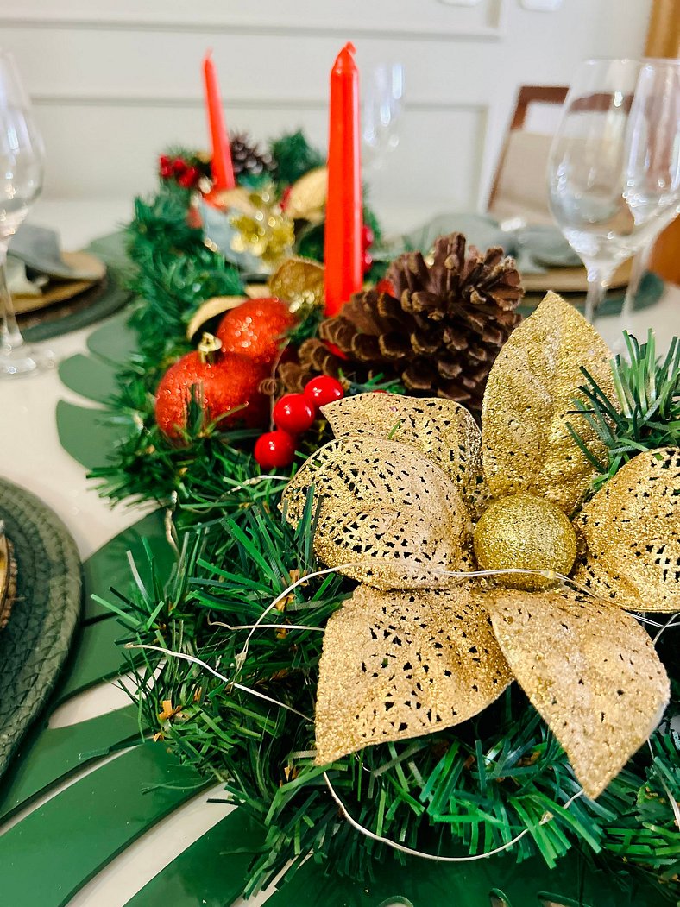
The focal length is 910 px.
Going straight from the point at (251, 217) to the red glitter apple ornament at (213, 390) covers 274 mm.
The tall red candle at (343, 188) is at a depth of 485 mm.
Relative to the camera, the brown pine cone at (429, 322) sits at a depth of 441 mm.
The 3D distance between the brown pine cone at (429, 322) and the tall red candle at (343, 188) comes to 99 mm.
From where the picture was taken, the point at (36, 302) is about 689 mm away.
The image puts the red glitter apple ornament at (213, 390) at a depth of 463 mm.
In camera coordinates, the point at (406, 609) has a depth of 326 mm.
